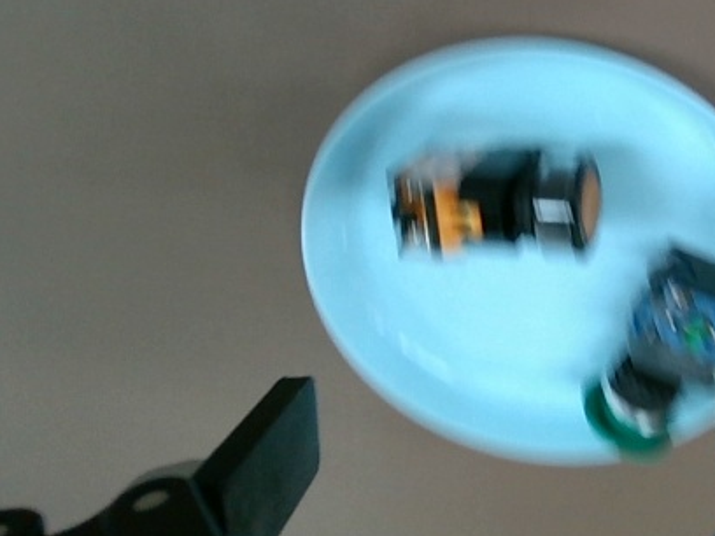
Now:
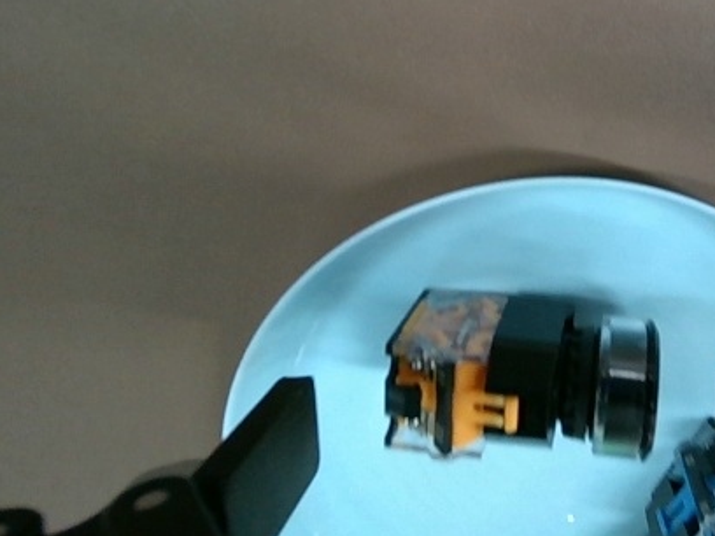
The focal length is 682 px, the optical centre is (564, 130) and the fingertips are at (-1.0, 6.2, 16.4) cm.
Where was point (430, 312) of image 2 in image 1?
[426, 157]
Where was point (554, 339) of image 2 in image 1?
[510, 171]
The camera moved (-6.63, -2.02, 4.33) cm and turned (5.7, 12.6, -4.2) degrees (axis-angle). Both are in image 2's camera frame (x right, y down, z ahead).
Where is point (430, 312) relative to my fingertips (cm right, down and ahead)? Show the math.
Match in image 1: (426, 157)
Lens distortion: small
With the camera's turn undone = (426, 157) rotated by (-5.7, -12.6, 4.2) degrees = (253, 213)
Shift in x = 253 − 430 = -177 px
Pixels from centre = 253 − 564 = -311 px
Depth = (focal length × move right − pixels from centre × move ahead) ÷ shift = (682 × (-6.63) − (-311) × 4.33) ÷ (-177) = (-4521.66 − (-1346.63)) ÷ (-177) = -3175.03 ÷ (-177) = 17.9 cm
Right of the camera = (x − centre x) × depth ÷ focal length = (430 − 564) × 17.9 ÷ 682 = -3.5 cm
Down from the camera = (y − centre y) × depth ÷ focal length = (312 − 130) × 17.9 ÷ 682 = 4.8 cm
From the fingertips = (right, down, depth) − fingertips = (-3.5, 4.8, 17.9) − (-1.0, 6.2, 16.4) = (-2.5, -1.4, 1.5) cm
Between the fingers? no
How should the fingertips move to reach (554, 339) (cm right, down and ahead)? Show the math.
Match in image 1: (510, 171)
Lens distortion: small
With the camera's turn undone = (510, 171) rotated by (-5.7, -12.6, 4.2) degrees = (347, 233)
Shift in x = 347 − 554 = -207 px
Pixels from centre = 347 − 564 = -217 px
Depth = (focal length × move right − pixels from centre × move ahead) ÷ shift = (682 × (-6.63) − (-217) × 4.33) ÷ (-207) = (-4521.66 − (-939.61)) ÷ (-207) = -3582.05 ÷ (-207) = 17.3 cm
Right of the camera = (x − centre x) × depth ÷ focal length = (554 − 564) × 17.3 ÷ 682 = -0.3 cm
Down from the camera = (y − centre y) × depth ÷ focal length = (339 − 130) × 17.3 ÷ 682 = 5.3 cm
From the fingertips = (right, down, depth) − fingertips = (-0.3, 5.3, 17.3) − (-1.0, 6.2, 16.4) = (0.7, -0.9, 0.9) cm
Between the fingers? maybe
